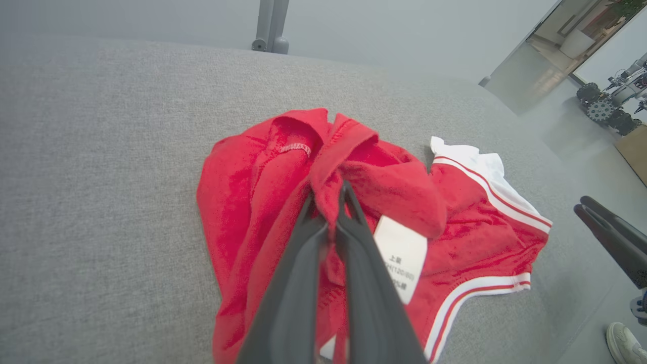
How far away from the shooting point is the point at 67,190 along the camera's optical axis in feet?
0.515

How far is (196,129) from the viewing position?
8.58 inches

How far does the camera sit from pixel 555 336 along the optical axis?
0.793 ft

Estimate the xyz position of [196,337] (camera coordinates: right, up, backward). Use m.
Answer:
(-0.075, -0.096, -0.142)

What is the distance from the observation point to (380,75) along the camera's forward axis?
40.5cm

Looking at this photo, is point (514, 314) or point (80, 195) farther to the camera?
point (514, 314)

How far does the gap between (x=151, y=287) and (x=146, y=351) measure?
3.4 cm

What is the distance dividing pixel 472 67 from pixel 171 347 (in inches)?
43.34

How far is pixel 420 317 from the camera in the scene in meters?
0.179

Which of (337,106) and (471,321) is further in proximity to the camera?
(337,106)

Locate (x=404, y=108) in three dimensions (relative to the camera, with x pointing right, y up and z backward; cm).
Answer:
(11.9, 9.7, -36.2)

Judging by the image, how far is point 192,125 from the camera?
21.9 cm

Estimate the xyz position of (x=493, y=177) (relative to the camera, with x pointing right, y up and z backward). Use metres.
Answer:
(0.202, -0.003, -0.290)

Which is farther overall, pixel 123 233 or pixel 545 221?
pixel 545 221

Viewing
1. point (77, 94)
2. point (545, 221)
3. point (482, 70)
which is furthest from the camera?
point (482, 70)

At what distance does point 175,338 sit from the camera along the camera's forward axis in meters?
0.138

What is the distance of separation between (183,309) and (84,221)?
0.282 ft

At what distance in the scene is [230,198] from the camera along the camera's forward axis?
15.9cm

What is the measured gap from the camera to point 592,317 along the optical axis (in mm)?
279

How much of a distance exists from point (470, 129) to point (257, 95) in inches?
13.26

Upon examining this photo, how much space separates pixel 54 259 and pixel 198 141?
121 mm

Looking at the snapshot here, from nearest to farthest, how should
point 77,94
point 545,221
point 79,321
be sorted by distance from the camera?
point 79,321, point 77,94, point 545,221

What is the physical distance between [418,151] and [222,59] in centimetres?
25.8
